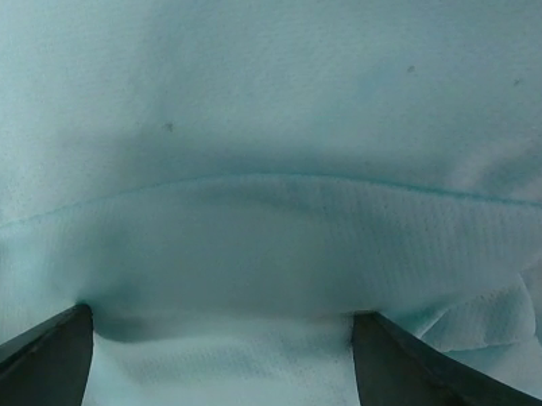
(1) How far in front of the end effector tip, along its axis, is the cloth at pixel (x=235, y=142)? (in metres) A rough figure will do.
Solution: 0.03 metres more.
